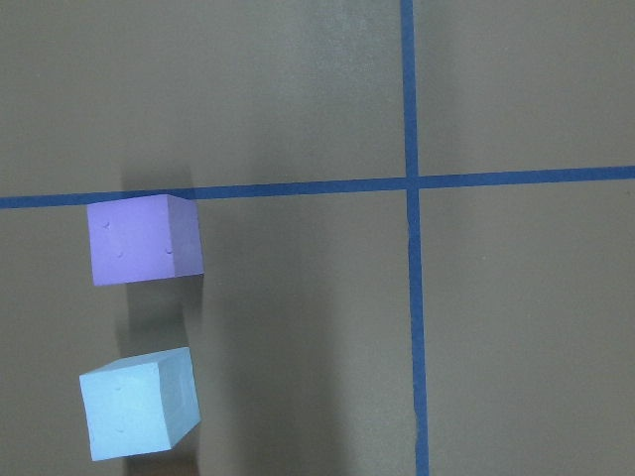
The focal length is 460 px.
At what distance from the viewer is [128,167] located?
0.378m

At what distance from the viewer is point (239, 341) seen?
0.369 meters

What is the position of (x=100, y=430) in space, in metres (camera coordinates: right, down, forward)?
(-0.145, 0.130, 0.304)

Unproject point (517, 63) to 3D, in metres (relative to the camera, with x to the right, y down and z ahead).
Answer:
(0.156, -0.135, 0.357)

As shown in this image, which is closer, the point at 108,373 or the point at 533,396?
the point at 108,373

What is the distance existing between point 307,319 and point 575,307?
0.682 ft

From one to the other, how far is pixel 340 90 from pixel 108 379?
27.2 centimetres

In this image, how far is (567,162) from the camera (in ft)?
1.158

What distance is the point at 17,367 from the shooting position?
382 mm

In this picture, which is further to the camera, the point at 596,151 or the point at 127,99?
the point at 127,99

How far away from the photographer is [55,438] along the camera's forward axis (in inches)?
14.94

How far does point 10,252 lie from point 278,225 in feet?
0.750

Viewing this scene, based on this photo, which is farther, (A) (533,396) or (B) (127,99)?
(B) (127,99)

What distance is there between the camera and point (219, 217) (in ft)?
1.220

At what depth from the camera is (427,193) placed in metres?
0.361

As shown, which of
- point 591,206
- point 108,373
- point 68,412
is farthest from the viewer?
point 68,412

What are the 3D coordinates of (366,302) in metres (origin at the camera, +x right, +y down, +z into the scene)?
(0.039, 0.053, 0.363)

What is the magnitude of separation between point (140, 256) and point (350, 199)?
6.38 inches

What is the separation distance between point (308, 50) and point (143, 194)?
17.9 centimetres

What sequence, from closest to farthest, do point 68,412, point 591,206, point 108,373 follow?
point 108,373, point 591,206, point 68,412

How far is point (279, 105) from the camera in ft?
1.213

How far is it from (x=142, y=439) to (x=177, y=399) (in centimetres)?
3.5

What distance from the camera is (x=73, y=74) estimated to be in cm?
38.3
